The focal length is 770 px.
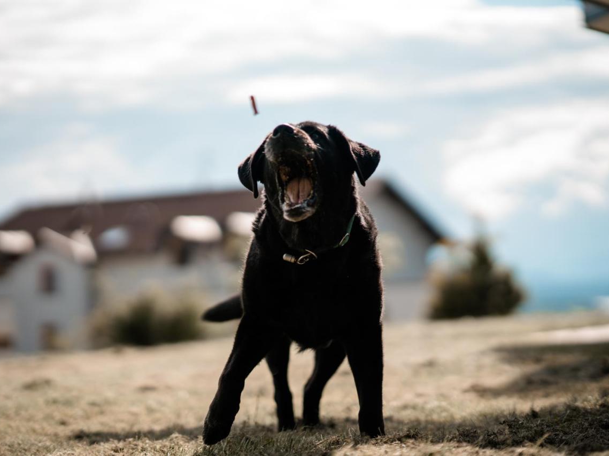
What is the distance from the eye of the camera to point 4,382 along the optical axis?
931 centimetres

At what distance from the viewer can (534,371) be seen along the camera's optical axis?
8.97m

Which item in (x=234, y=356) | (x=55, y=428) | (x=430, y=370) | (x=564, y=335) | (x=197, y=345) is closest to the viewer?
(x=234, y=356)

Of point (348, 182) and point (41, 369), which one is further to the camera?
point (41, 369)

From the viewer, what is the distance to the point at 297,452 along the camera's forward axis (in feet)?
13.8

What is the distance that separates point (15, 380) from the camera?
31.2ft

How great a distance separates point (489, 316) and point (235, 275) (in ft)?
40.4

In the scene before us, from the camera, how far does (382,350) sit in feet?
15.7

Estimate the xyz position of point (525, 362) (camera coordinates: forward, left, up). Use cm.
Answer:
(985, -280, -171)

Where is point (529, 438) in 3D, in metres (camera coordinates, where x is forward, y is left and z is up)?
(4.44, -1.29, -1.21)

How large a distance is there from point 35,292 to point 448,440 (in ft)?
135

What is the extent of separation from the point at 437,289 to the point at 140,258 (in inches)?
764

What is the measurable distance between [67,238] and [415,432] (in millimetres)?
39896

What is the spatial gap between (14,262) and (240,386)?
4169cm

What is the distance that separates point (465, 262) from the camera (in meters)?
28.6

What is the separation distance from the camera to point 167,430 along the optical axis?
5928 millimetres

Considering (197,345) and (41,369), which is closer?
(41,369)

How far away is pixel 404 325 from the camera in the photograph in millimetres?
19326

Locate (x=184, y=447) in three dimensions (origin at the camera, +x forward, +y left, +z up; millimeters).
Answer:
(4715, 731, -1340)

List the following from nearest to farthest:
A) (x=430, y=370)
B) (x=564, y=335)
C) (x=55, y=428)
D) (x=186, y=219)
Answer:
(x=55, y=428), (x=430, y=370), (x=564, y=335), (x=186, y=219)

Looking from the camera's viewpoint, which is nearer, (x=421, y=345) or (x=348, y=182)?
(x=348, y=182)

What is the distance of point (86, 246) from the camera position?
140 ft

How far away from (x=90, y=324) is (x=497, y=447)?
23224mm
